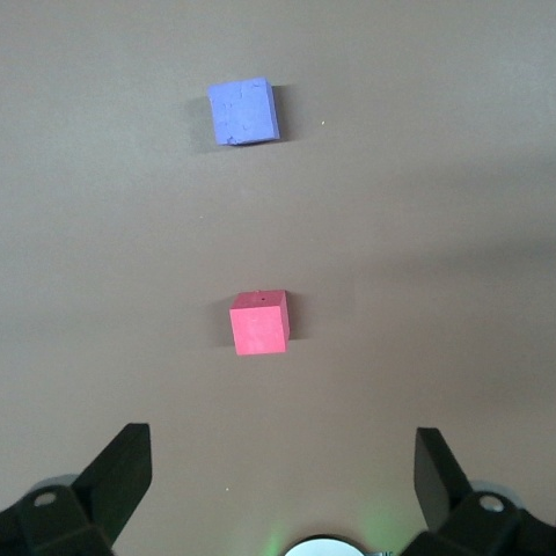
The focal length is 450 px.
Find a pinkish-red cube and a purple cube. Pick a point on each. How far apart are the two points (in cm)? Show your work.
Pinkish-red cube: at (260, 324), depth ≈ 52.8 cm
Purple cube: at (244, 118), depth ≈ 46.1 cm
Offset in the image plane ≈ 21.9 cm
Depth offset = 52.8 − 46.1 = 6.7 cm
Distance = √(offset in the image plane² + depth offset²) = √(21.9² + 6.7²) = 22.9 cm
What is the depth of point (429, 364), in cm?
59.7
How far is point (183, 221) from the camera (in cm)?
55.2
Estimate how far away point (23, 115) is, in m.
0.521
